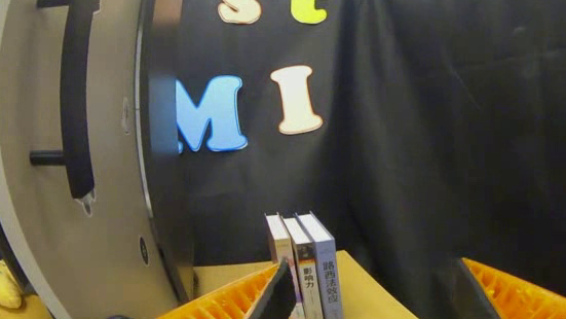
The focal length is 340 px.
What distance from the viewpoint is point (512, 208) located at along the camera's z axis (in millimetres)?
641

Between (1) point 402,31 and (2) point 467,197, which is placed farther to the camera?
(1) point 402,31

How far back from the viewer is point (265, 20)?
1.158m

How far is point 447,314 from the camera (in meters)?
0.847

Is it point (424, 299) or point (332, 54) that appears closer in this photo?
point (424, 299)

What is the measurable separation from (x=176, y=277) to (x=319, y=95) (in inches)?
35.87

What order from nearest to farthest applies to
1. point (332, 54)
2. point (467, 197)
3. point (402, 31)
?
point (467, 197) → point (402, 31) → point (332, 54)

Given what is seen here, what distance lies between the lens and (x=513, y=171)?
63.1cm

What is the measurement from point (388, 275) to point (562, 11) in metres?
1.027

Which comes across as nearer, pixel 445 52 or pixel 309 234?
pixel 309 234

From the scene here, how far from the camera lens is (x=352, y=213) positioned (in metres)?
1.195

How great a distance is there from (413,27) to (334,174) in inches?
25.64

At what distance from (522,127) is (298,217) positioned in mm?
549

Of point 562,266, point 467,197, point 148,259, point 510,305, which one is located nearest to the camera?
point 510,305

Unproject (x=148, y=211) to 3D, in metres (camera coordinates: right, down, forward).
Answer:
(-0.205, 0.091, 0.460)

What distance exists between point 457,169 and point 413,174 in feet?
0.656

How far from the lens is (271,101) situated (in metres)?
1.150

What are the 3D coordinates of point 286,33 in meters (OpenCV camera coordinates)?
(-0.007, -0.541, 1.176)

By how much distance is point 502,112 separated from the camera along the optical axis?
2.105ft

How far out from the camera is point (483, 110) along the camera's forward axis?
701mm

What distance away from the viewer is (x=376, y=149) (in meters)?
1.071

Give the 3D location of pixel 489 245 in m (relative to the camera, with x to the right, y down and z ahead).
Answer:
(0.520, 0.280, 0.714)

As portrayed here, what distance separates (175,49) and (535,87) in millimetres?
814
